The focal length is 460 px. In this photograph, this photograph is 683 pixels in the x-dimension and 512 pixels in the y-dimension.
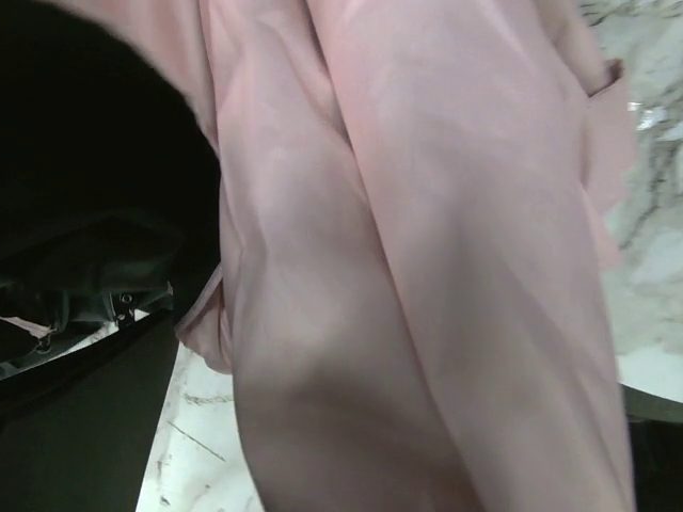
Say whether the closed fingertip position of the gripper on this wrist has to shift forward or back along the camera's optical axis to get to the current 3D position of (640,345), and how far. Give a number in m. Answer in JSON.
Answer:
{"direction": "forward", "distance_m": 0.022}

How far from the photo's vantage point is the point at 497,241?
0.280 ft

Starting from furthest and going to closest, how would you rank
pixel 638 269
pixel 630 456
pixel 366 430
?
pixel 638 269, pixel 366 430, pixel 630 456

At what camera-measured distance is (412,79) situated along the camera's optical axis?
0.309 feet

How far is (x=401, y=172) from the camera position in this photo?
9.2cm

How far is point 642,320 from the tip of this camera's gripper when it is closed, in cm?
12.1

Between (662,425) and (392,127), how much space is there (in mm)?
67

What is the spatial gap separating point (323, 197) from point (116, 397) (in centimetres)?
6.6

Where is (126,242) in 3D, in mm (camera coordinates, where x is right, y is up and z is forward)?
(-69, 4, 146)

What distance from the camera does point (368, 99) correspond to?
3.80 inches

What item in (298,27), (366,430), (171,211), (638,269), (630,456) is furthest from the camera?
(638,269)

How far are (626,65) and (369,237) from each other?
0.412 ft

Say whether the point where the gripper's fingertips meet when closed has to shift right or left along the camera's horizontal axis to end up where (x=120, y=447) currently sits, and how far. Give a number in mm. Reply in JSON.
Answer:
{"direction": "left", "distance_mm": 44}

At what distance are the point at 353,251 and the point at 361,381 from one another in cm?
2.6

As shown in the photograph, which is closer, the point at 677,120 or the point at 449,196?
the point at 449,196

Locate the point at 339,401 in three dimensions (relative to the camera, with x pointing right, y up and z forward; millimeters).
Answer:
(0, -28, 88)

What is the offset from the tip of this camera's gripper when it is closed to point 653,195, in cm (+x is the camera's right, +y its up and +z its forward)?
(11.8, 4.2, 1.3)

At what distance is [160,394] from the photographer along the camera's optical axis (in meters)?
0.133

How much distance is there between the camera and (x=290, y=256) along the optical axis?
0.094m

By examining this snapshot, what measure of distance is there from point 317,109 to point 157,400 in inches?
3.60

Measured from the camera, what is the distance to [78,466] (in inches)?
3.53

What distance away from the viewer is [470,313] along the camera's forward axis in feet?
0.278

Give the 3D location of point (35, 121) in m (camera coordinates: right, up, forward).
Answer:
(-0.092, 0.041, 0.137)

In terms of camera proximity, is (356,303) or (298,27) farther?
(298,27)

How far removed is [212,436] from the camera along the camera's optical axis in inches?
8.15
